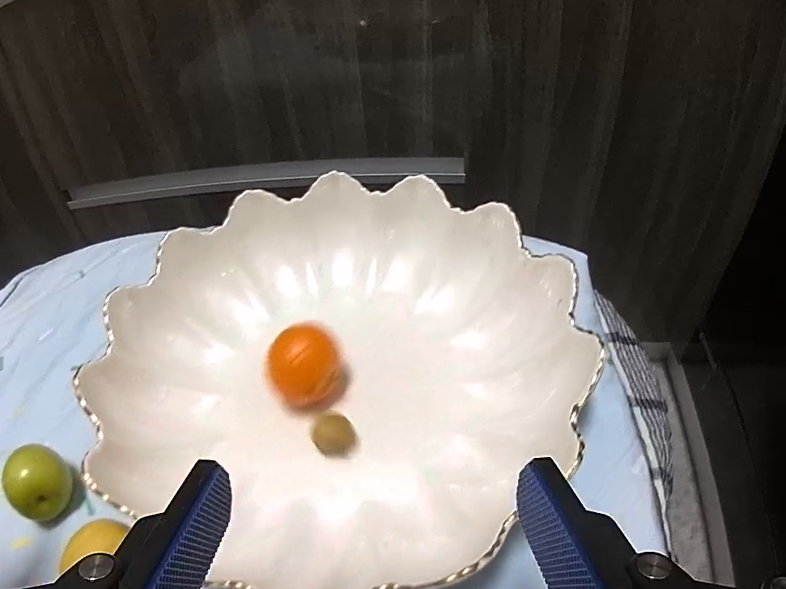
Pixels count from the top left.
1. Interpolating halfway from the lemon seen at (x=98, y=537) toward the small orange seen at (x=305, y=369), is the new point to the left or right of where you started?
Right
2. From the camera's view, the space between the lemon and the small orange seen at (x=305, y=369) lies on which side of the small orange seen at (x=305, y=369), left or right?
Left
